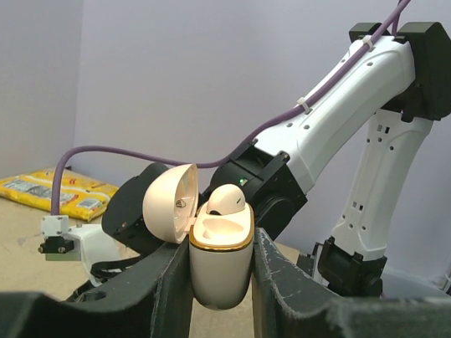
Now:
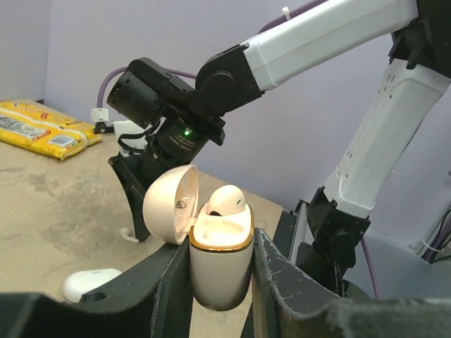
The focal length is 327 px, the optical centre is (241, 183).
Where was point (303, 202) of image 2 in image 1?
[319, 245]
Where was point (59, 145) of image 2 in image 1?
[86, 207]
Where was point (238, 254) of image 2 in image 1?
moved
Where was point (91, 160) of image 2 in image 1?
hidden
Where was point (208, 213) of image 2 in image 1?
moved
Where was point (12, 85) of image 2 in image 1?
[44, 156]
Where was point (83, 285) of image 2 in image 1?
out of view
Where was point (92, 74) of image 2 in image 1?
[114, 140]
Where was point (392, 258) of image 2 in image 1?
[415, 295]
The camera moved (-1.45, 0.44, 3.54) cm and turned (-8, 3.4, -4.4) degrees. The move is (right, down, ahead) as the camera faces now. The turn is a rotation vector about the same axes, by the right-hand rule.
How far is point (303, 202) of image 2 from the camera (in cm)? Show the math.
In image 1: (319, 245)
Lens distortion: small
Without the rotation = (319, 245) rotated by (8, -3.4, 4.4) degrees = (294, 203)
Shift in x = 294 − 303 = -9 px, too small to triangulate
Estimated depth ≈ 78.2 cm
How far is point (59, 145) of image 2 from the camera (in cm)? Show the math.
In image 1: (86, 207)
Lens distortion: small
Without the rotation = (86, 207) rotated by (8, -3.4, 4.4) degrees = (61, 148)
Shift in y = 148 − 145 = 3 px, too small to triangulate
Estimated depth ≈ 61.1 cm
